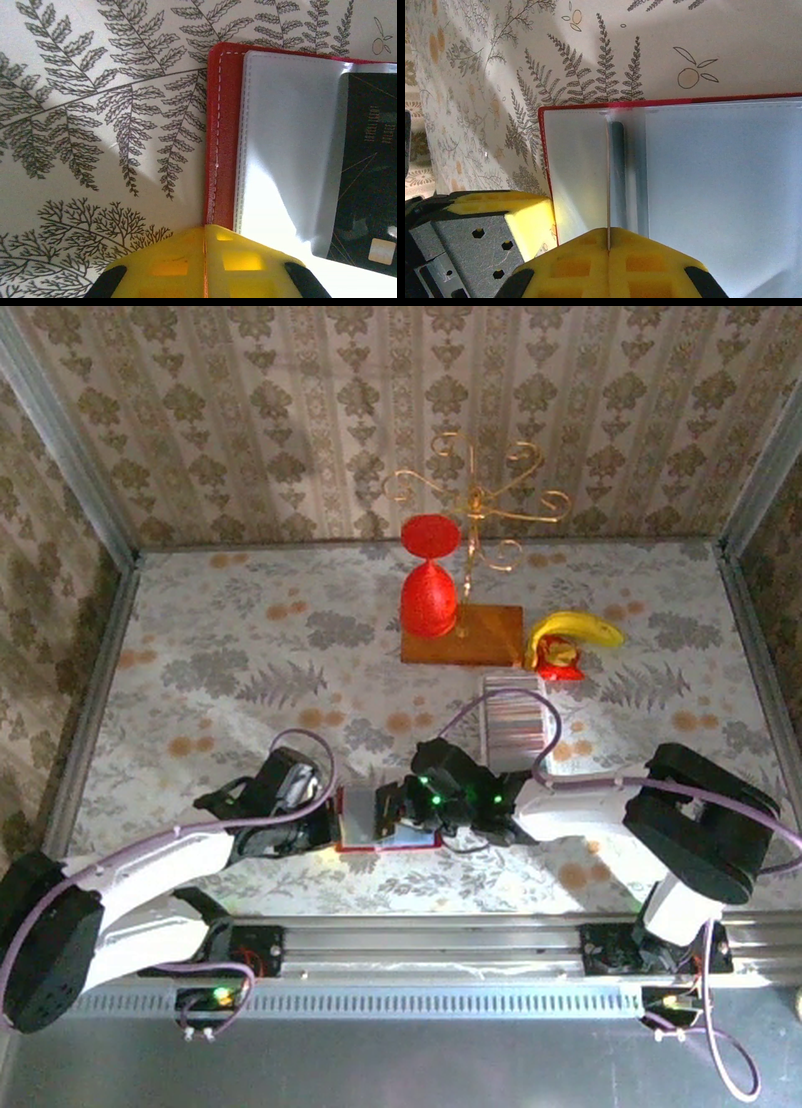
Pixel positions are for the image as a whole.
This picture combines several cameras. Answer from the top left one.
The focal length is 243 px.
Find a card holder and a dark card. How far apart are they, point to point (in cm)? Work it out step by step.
Card holder: at (223, 124), depth ~ 8.5 cm
Dark card: at (372, 155), depth ~ 10.3 cm
Gap across the image ~ 6.7 cm
Depth gap = 10.3 - 8.5 = 1.8 cm
Straight-line distance = sqrt(gap across the image**2 + depth gap**2) = sqrt(6.7**2 + 1.8**2) = 6.9 cm
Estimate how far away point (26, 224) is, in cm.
6.9
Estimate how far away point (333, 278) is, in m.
0.140
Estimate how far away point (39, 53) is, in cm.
6.3
